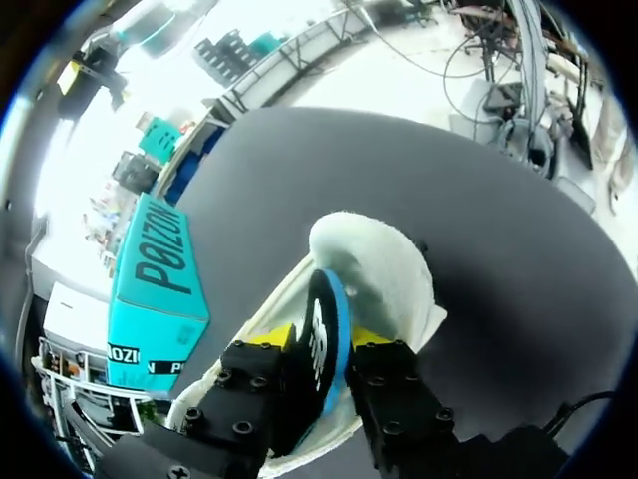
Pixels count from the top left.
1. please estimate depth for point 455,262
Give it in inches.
About 5.7 in.
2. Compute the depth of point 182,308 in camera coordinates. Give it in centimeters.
About 25.4 cm.
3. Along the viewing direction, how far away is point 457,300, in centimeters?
About 13.4 cm.
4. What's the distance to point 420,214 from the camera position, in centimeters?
About 17.7 cm.
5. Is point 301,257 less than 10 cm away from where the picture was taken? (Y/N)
N.
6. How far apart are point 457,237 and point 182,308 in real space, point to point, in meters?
About 0.351 m.
